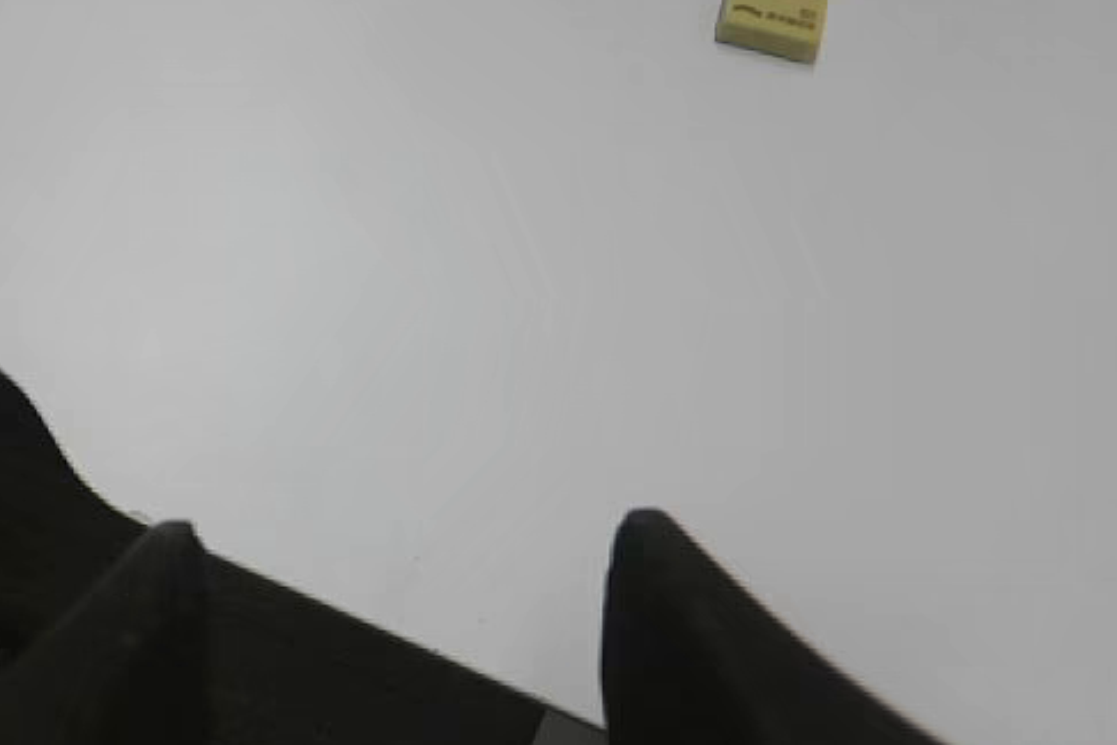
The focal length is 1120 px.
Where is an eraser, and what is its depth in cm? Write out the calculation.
Position in the image: (773, 17)
Opposite edges: (722, 3), (822, 28)
Size in pixels = sqrt((822 - 722)**2 + (28 - 3)**2) = 103 px
Actual size ~ 3.2 cm
Depth = focal length * actual size / size in pixels = 1120 * 3.2 / 103 = 34.8 cm
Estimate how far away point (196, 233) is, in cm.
33.7
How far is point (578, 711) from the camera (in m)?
0.30
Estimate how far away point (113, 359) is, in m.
0.32
